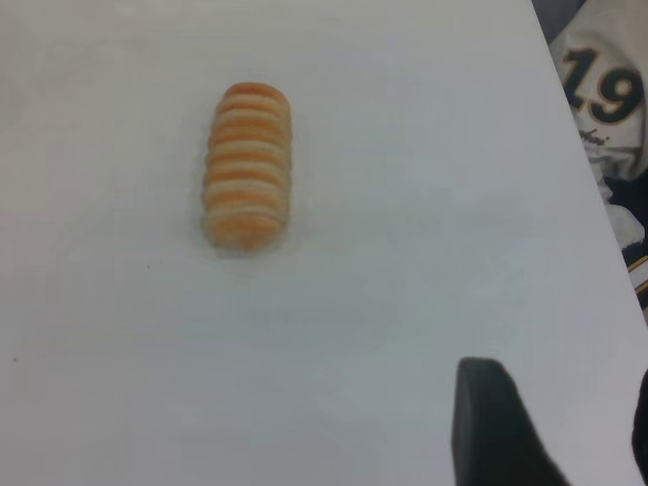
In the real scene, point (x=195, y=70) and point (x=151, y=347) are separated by 253 millimetres, point to point.
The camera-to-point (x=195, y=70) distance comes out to 558 millimetres.
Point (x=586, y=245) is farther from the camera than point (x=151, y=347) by 71 millimetres.
